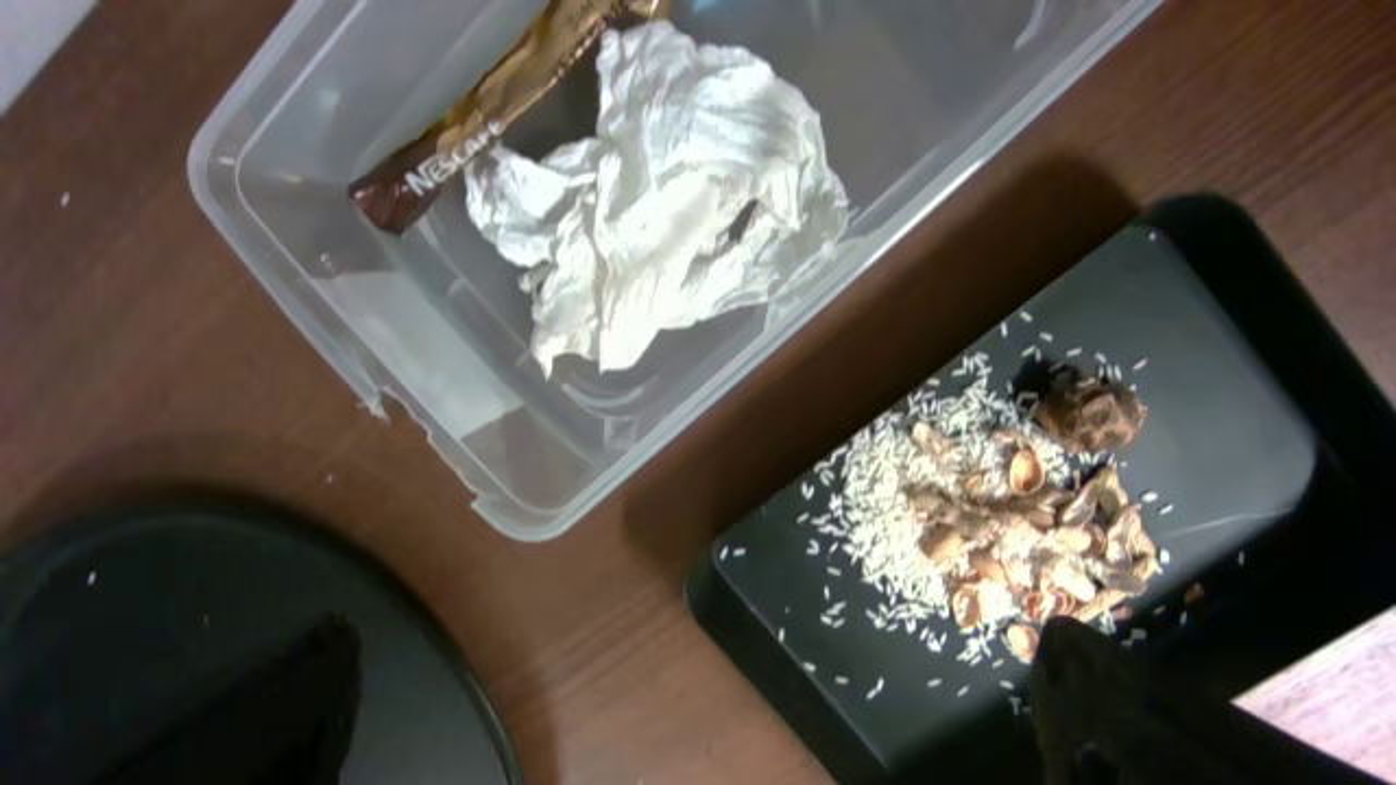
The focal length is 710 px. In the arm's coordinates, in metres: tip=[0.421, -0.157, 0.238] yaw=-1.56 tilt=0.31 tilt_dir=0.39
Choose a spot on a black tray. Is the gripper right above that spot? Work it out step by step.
Black tray: pixel (1268, 435)
Where the gripper would land: (756, 394)
Gap right in the image: about 0.225 m
Gap up in the image: about -0.011 m
Image right, in the arm's axes = (cos(yaw), sin(yaw)) = (cos(-1.56), sin(-1.56)) = (0.011, -1.000)
Image up, in the arm's axes = (-sin(yaw), cos(yaw)) = (1.000, 0.011)
Move = gap right * image right + gap up * image up = 0.225 * (0.011, -1.000) + (-0.011) * (1.000, 0.011) = (-0.009, -0.225) m
Target = tip + move = (0.421, -0.157) + (-0.009, -0.225) = (0.412, -0.382) m
Distance to move = sqrt((-0.009)^2 + (-0.225)^2) = 0.225 m
Lined up (within 0.02 m)? 0.225 >= 0.02, so no
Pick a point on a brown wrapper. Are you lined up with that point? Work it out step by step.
Brown wrapper: pixel (395, 192)
Where the gripper would land: (756, 394)
Gap right in the image: about -0.152 m
Gap up in the image: about 0.089 m
Image right, in the arm's axes = (cos(yaw), sin(yaw)) = (cos(-1.56), sin(-1.56)) = (0.011, -1.000)
Image up, in the arm's axes = (-sin(yaw), cos(yaw)) = (1.000, 0.011)
Move = gap right * image right + gap up * image up = -0.152 * (0.011, -1.000) + 0.089 * (1.000, 0.011) = (0.087, 0.153) m
Target = tip + move = (0.421, -0.157) + (0.087, 0.153) = (0.508, -0.004) m
Distance to move = sqrt(0.087^2 + 0.153^2) = 0.176 m
Lined up (within 0.02 m)? 0.176 >= 0.02, so no
